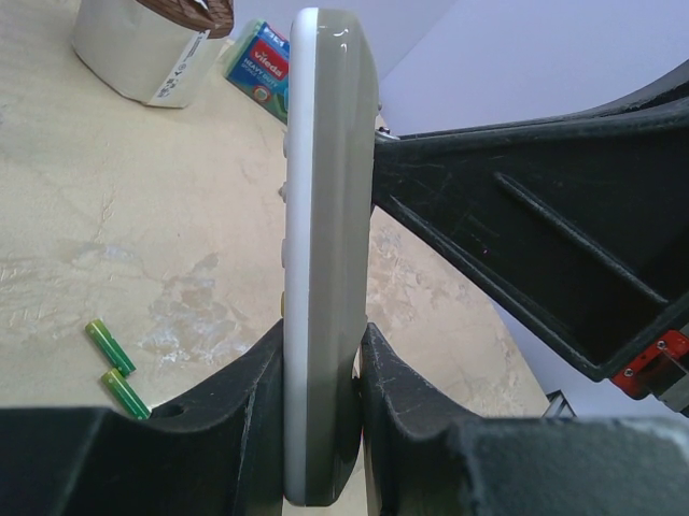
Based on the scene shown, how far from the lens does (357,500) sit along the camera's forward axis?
0.357m

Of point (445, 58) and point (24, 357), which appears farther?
point (445, 58)

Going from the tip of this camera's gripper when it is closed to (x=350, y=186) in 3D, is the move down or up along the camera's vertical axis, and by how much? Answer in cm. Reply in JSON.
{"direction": "up", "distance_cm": 4.2}

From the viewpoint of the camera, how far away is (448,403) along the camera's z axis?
0.263ft

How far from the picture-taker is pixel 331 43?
0.295 feet

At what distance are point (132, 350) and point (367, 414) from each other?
0.251m

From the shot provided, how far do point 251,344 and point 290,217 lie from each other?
290mm

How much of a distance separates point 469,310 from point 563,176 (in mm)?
618

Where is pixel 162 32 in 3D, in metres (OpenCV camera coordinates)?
(-0.166, -0.201, 0.364)

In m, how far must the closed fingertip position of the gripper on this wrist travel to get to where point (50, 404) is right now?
0.206

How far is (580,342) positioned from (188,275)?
12.60 inches

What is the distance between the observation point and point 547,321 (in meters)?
0.108

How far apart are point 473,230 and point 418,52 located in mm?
890

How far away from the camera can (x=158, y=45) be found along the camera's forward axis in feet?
1.220

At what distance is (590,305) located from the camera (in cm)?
10.6

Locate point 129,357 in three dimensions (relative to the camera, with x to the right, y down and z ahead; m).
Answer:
(-0.155, 0.067, 0.290)

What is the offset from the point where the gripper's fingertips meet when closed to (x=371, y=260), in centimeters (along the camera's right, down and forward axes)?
(3.6, -2.5, 41.9)

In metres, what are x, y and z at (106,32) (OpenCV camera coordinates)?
(-0.220, -0.205, 0.372)

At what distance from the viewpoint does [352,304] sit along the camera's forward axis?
107 millimetres

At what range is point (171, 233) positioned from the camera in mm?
368

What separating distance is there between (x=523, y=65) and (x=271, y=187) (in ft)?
1.792

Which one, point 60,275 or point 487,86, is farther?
point 487,86

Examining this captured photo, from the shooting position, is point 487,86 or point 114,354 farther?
point 487,86

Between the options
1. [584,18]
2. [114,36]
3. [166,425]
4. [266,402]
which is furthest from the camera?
[584,18]

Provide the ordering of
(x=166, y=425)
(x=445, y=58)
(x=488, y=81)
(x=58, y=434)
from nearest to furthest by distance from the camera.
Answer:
(x=58, y=434)
(x=166, y=425)
(x=488, y=81)
(x=445, y=58)

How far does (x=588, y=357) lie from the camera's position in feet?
0.344

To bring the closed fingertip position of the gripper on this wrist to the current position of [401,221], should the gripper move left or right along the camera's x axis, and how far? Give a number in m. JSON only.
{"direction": "right", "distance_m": 0.021}
